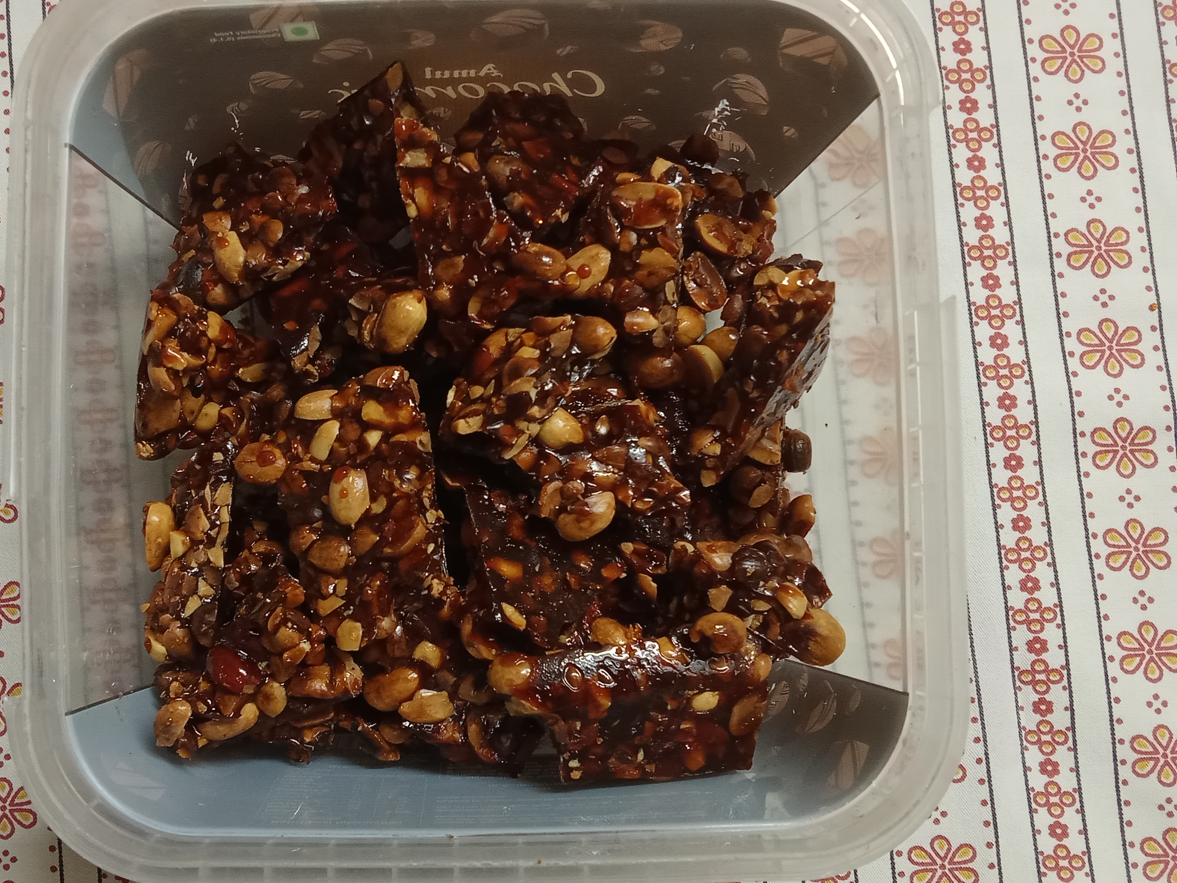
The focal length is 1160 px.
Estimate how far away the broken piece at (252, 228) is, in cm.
22.2
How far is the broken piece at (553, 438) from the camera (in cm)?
21.1
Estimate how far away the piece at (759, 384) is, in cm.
21.7
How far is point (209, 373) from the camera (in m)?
0.209
